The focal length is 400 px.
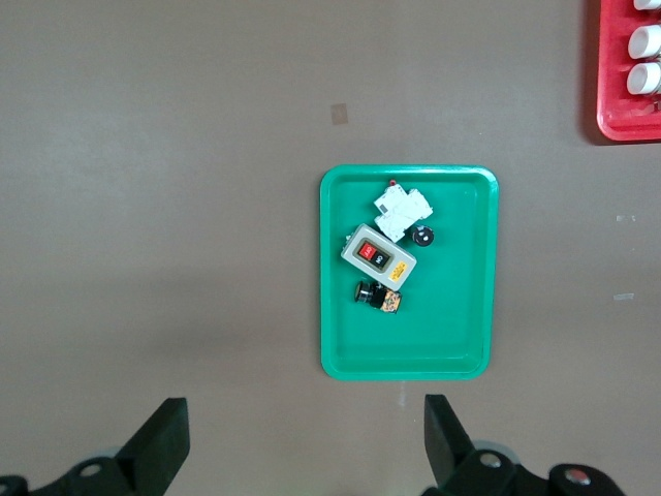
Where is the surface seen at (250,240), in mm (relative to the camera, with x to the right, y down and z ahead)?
(-128, -19, 617)

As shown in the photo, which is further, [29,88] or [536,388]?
[536,388]

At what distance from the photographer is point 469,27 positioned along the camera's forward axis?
0.577 m

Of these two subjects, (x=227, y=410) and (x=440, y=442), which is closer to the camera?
(x=440, y=442)

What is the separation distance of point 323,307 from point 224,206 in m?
0.215

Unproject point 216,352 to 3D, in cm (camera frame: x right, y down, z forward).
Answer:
(-18.9, 16.1, 64.3)

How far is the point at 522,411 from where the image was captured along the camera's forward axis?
0.665 m

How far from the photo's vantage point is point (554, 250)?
627mm

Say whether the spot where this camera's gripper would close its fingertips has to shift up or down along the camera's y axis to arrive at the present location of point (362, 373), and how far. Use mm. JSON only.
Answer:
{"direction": "down", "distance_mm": 127}

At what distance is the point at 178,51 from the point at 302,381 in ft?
1.763

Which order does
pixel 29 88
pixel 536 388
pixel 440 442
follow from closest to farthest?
pixel 440 442
pixel 29 88
pixel 536 388

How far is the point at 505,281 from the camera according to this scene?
633mm

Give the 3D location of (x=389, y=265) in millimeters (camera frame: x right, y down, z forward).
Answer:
(80, 18, 574)

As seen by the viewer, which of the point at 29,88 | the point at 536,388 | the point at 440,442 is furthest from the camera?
the point at 536,388

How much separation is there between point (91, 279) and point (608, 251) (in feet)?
2.680

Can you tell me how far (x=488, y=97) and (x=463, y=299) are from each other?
1.009 feet

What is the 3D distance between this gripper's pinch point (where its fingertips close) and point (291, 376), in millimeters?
509

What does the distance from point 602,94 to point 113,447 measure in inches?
37.35

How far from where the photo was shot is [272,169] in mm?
602

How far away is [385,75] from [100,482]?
595mm

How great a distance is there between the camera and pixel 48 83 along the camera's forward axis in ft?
1.902

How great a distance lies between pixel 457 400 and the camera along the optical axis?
66.0 centimetres

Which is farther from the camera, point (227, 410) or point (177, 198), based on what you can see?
point (227, 410)

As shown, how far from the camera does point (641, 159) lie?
608 millimetres

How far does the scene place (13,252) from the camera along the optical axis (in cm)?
61.5

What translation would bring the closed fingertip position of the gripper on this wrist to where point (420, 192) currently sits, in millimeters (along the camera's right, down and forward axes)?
(142, -153, 442)

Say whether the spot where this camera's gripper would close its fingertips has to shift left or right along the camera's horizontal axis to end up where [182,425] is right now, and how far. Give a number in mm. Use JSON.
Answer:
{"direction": "left", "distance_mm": 45}
